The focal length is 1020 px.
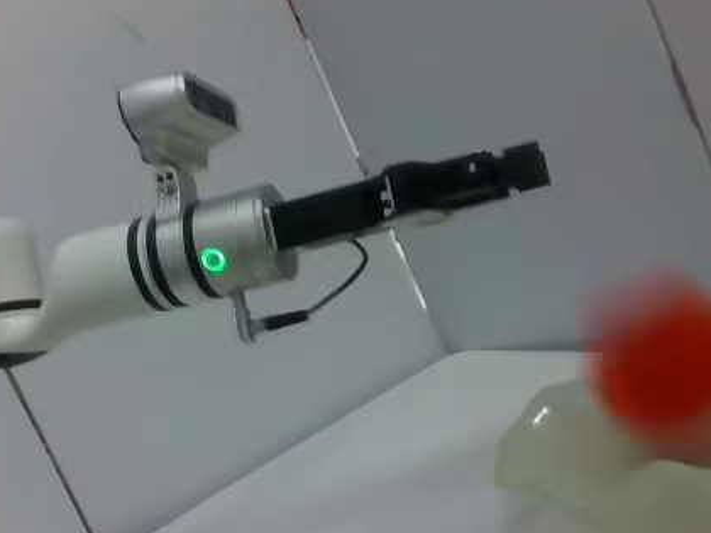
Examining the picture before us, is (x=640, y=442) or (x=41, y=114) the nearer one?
(x=640, y=442)

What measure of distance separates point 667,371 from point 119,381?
0.520 meters

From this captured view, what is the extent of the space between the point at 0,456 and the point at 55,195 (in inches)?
9.21

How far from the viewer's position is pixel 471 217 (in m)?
0.955

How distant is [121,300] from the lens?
59.1 centimetres

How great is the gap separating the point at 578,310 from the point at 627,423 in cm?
27.7

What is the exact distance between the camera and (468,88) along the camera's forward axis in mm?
878

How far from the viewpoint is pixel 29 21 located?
2.970 feet

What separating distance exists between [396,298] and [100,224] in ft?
1.038

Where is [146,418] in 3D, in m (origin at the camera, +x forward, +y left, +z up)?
(0.944, 0.194, -0.142)

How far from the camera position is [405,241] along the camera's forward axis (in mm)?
1056

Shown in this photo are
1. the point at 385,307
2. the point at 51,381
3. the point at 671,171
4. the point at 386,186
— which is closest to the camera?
the point at 386,186

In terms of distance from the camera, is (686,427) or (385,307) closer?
(686,427)

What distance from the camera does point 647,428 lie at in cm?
61.7

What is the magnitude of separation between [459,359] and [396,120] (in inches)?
10.03

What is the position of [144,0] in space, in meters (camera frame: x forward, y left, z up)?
(0.953, 0.196, 0.247)

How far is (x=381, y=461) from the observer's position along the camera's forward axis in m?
0.857

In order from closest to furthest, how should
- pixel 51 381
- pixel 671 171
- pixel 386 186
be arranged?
pixel 386 186, pixel 671 171, pixel 51 381

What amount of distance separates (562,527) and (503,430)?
0.651ft

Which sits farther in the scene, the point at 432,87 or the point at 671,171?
the point at 432,87

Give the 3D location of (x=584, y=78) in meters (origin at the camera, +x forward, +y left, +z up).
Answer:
(0.777, -0.171, 0.140)

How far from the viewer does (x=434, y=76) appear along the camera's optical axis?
0.904 meters

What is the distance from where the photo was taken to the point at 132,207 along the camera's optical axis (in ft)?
3.098
